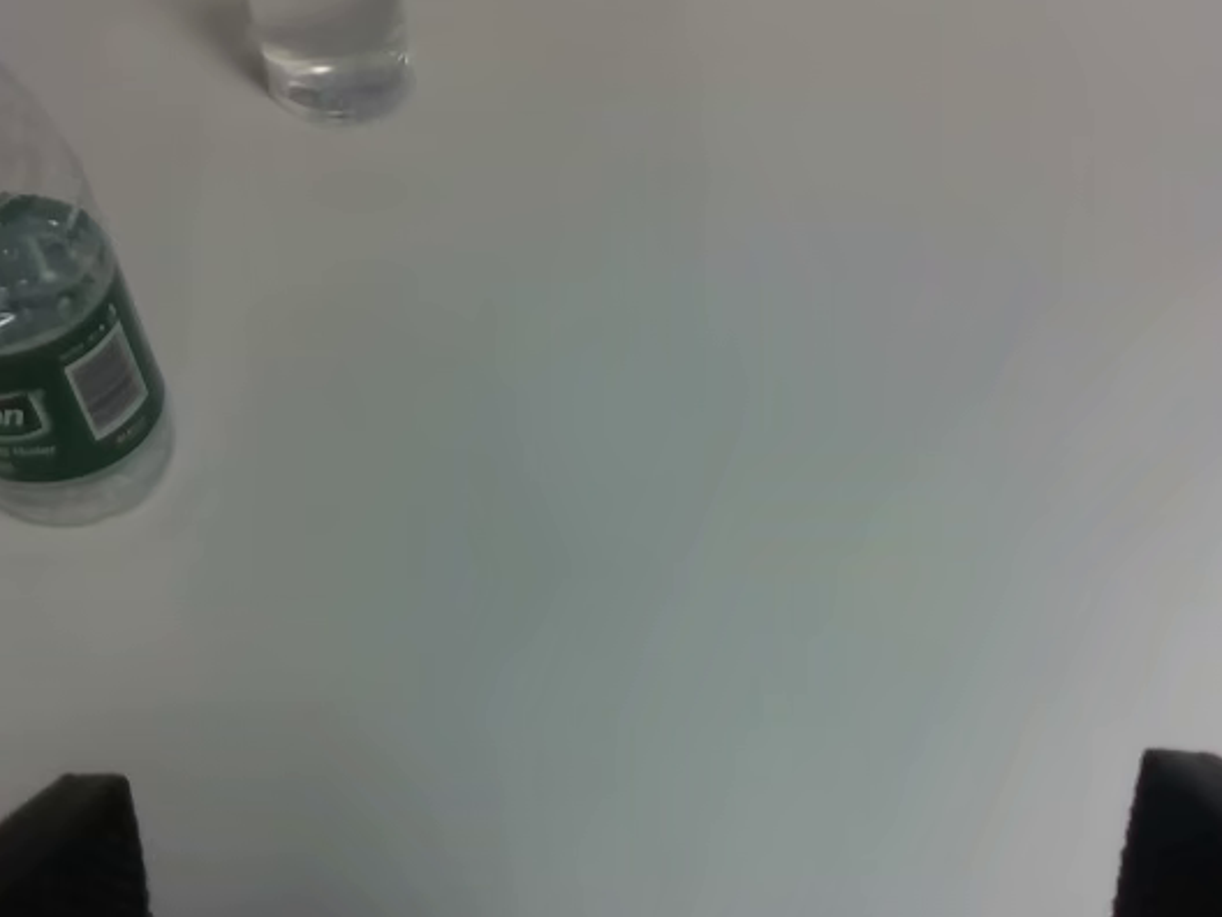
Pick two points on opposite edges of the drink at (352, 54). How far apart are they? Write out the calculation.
Actual span ~ 5.1 cm
Endpoints: (264, 54), (406, 54)
Span in the image = 406 - 264 = 142 px
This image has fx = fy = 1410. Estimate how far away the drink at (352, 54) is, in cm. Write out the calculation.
Distance = focal length * actual span / span in the image = 1410 * 5.1 / 142 = 50.6 cm
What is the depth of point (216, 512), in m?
0.417
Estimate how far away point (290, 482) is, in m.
0.426
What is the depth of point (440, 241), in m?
0.495
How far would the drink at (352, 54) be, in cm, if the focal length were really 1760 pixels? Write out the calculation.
Distance = focal length * actual span / span in the image = 1760 * 5.1 / 142 = 63.2 cm
